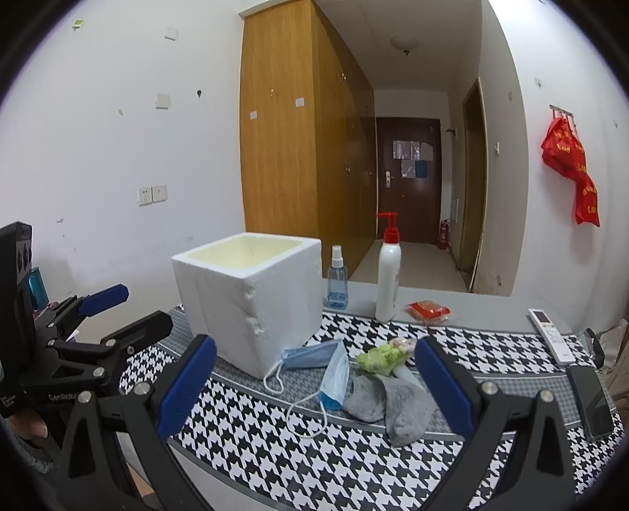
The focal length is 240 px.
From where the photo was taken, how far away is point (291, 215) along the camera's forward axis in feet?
5.156

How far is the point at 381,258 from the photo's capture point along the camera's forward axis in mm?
400

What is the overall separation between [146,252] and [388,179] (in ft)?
11.396

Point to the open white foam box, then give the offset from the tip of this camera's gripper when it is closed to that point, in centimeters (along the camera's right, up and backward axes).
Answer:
(252, 299), offset (-7.1, 0.1, -13.2)

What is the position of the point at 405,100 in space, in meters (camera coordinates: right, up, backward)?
(1.435, 2.636, -2.933)

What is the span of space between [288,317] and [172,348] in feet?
0.773

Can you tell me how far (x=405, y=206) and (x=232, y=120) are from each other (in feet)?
9.678

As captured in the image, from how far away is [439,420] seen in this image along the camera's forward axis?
0.218 m

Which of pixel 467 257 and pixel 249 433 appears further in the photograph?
pixel 467 257

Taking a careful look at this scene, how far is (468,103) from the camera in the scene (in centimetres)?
171.4

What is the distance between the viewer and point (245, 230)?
5.737 ft

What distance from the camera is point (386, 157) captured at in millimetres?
3395

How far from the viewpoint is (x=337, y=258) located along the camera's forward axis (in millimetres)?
466

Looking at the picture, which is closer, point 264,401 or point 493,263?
point 264,401

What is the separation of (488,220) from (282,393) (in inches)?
78.83

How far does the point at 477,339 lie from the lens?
348mm

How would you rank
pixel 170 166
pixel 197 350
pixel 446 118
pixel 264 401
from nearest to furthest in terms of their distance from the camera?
pixel 197 350 → pixel 264 401 → pixel 170 166 → pixel 446 118

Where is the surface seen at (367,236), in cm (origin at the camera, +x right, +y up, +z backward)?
(71.0, 41.2, -317.9)
